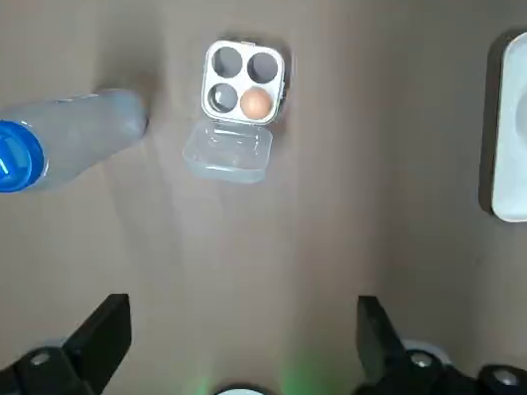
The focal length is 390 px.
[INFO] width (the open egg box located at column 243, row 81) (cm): 9.7
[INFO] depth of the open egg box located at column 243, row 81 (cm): 50.5
